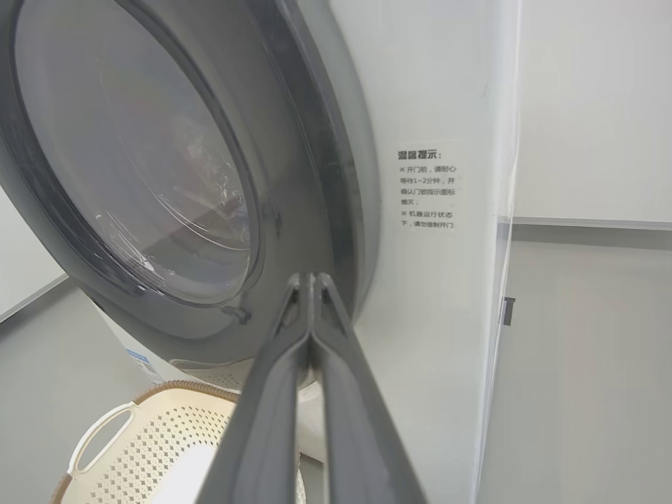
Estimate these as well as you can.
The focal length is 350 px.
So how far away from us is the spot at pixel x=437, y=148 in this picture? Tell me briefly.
Somewhere near 18.2 cm.

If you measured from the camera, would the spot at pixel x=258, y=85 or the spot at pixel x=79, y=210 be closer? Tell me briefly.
The spot at pixel x=258, y=85, I think.

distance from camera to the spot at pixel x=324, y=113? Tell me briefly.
Estimated at 16.7 cm.

